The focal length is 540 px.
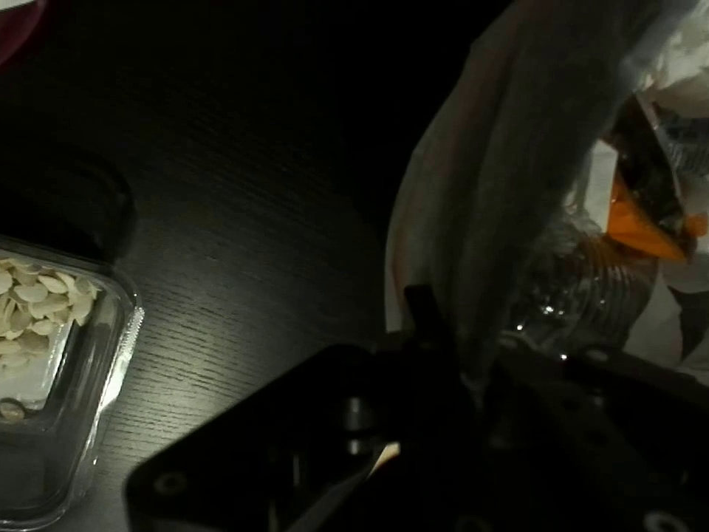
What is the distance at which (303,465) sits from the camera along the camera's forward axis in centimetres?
10.8

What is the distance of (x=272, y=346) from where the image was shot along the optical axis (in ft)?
1.389

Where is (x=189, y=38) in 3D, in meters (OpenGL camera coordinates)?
(-0.100, 0.138, -0.326)

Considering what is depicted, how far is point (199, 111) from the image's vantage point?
1.126ft

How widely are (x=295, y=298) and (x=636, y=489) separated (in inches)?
13.77

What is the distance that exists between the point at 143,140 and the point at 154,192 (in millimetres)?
33

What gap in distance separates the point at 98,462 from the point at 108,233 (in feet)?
0.603

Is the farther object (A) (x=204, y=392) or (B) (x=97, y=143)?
(A) (x=204, y=392)

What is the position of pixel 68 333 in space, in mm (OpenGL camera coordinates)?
(-187, -44, -347)

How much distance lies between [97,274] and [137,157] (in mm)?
83

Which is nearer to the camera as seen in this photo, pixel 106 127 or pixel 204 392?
pixel 106 127

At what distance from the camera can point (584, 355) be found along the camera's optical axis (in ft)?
0.401

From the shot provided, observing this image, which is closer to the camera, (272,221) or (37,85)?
(37,85)

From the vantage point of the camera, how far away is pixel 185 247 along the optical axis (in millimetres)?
368

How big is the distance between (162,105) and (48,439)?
0.244m

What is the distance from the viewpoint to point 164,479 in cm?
8.4

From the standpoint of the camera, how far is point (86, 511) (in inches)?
16.22

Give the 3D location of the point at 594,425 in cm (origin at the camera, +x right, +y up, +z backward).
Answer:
(4.0, -2.7, -9.3)

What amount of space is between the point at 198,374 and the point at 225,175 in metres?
0.155

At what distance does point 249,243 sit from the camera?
38.5 centimetres

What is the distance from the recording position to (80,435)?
35.0 cm
